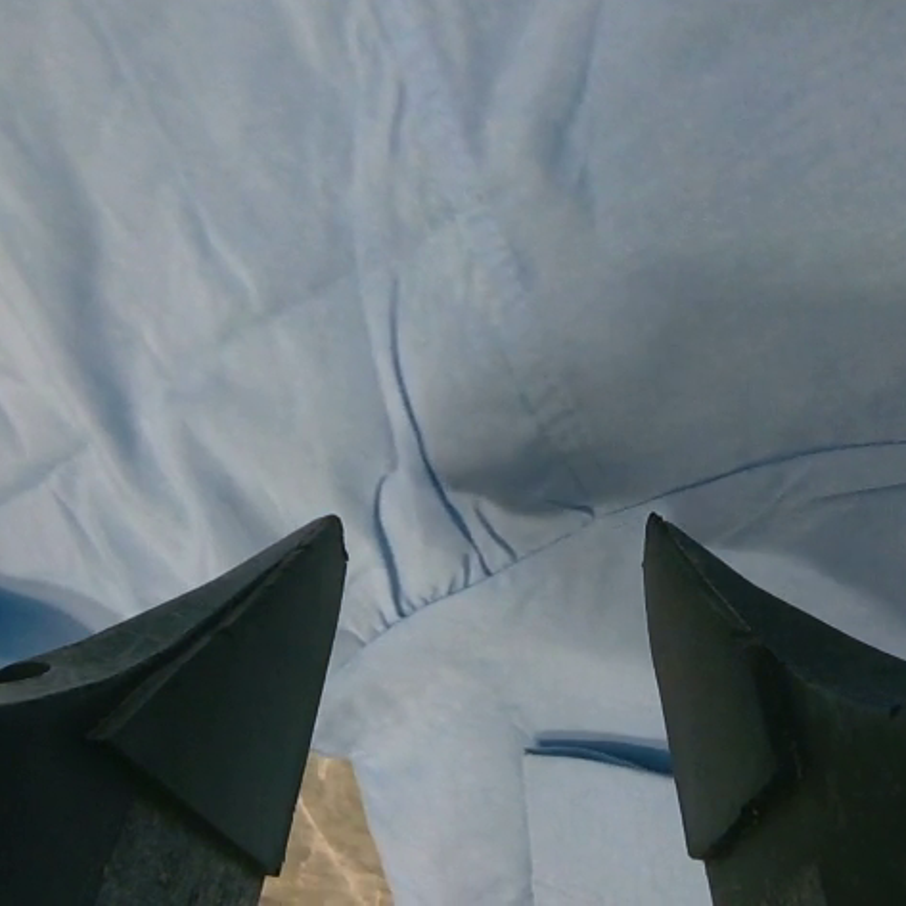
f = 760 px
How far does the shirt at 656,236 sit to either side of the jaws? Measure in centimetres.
Best guess: 3.0 cm right.
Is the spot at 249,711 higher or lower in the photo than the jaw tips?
The spot at 249,711 is lower in the photo.
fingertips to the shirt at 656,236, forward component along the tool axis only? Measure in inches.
Still 1.3 in.
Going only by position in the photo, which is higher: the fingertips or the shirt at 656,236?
The shirt at 656,236 is higher in the photo.
